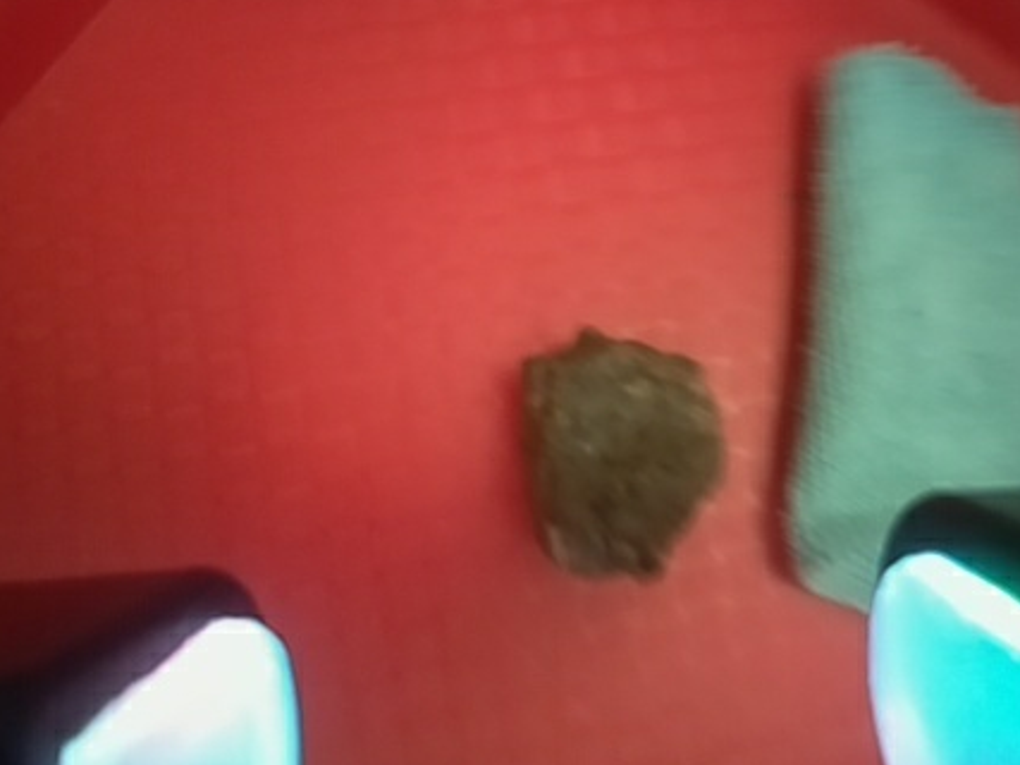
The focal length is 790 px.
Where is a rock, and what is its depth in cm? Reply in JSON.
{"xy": [622, 453], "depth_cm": 12.2}
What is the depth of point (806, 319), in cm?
13.7
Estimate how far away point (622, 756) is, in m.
0.123
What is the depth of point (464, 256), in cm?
13.1
